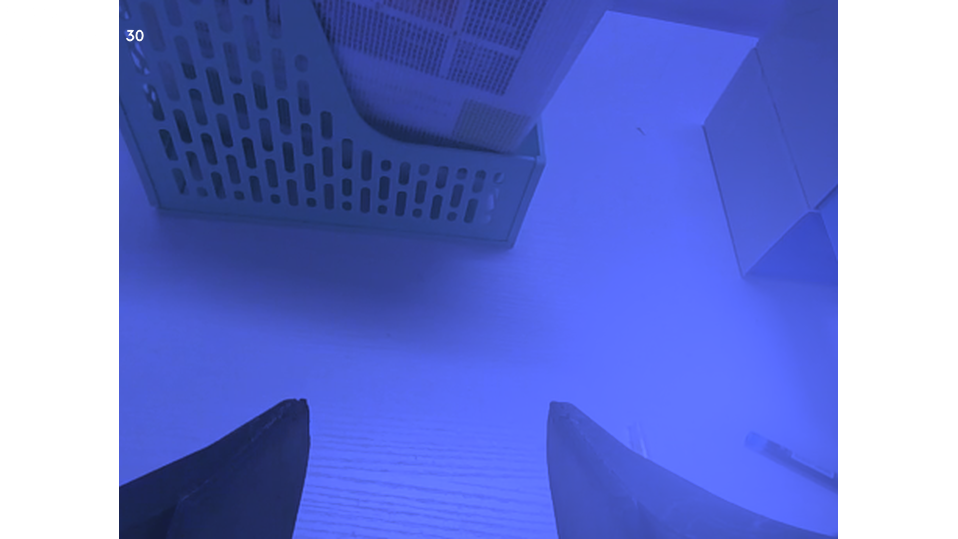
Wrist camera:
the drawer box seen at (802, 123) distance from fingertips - 40.6cm
